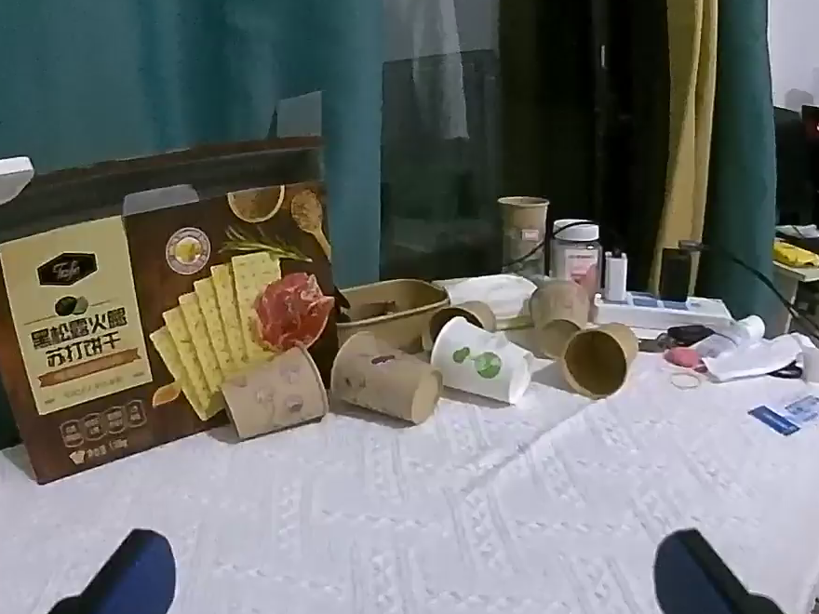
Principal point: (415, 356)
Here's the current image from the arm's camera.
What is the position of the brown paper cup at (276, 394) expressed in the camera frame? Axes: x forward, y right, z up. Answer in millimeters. 496, -119, -23
